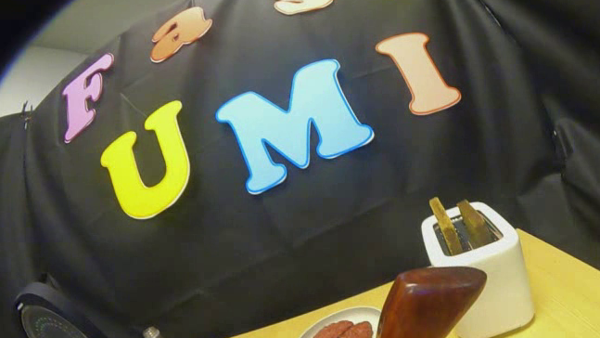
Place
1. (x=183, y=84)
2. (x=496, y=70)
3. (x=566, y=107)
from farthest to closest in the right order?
(x=183, y=84)
(x=496, y=70)
(x=566, y=107)

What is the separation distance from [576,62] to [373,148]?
645 millimetres

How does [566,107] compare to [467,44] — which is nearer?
[566,107]

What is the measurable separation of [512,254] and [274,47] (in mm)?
905

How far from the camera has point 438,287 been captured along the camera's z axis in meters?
0.07

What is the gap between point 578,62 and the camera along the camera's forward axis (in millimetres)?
483

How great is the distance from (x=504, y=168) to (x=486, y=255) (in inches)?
25.19

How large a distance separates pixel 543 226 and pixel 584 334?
0.64 metres

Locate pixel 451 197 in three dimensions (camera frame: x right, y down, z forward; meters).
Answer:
(0.428, 0.081, 0.772)

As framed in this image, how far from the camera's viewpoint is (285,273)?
2.613 feet

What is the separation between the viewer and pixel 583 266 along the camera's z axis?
291mm

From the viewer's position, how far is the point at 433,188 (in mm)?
779

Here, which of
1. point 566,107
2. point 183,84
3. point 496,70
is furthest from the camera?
point 183,84

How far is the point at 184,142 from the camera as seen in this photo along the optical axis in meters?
0.87

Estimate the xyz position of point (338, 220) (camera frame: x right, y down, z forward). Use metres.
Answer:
(0.103, 0.158, 0.795)

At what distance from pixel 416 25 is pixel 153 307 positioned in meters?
1.34

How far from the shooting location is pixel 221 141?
861 millimetres

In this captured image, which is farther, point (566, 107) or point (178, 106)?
point (178, 106)

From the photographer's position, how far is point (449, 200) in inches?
30.37

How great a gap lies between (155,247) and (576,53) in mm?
1344

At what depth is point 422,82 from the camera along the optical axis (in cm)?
81.4

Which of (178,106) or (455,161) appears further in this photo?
(178,106)

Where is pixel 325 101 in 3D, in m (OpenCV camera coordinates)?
(0.062, -0.219, 0.840)
